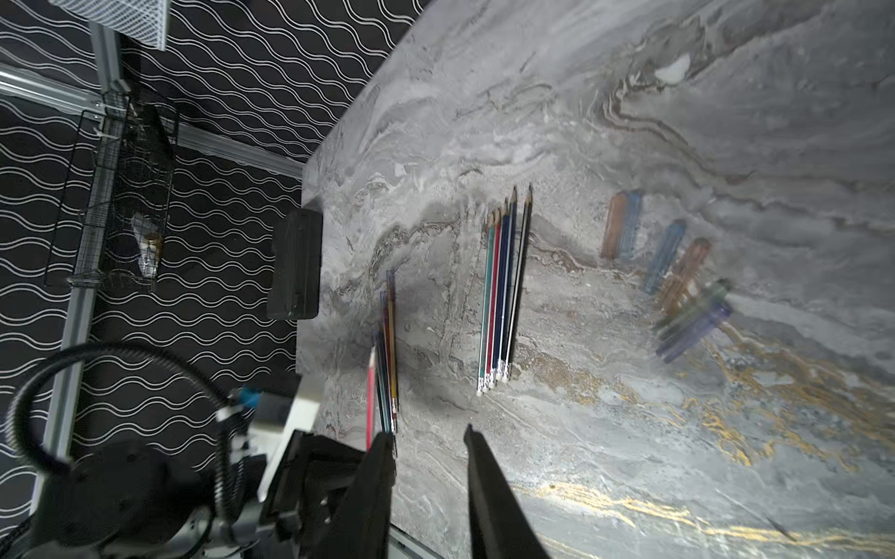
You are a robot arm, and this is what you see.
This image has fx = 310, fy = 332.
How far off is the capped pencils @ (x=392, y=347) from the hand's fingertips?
38.0 centimetres.
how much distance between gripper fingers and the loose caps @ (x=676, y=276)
21.6 centimetres.
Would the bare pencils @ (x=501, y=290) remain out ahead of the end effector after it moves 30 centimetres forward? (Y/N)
N.
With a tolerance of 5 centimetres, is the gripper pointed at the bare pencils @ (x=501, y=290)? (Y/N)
N.
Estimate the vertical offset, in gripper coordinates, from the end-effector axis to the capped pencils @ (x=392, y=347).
21.2 centimetres down.
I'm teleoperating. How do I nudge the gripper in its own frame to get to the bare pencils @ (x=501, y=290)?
6.9 centimetres right, 7.4 centimetres down, 22.6 centimetres forward.
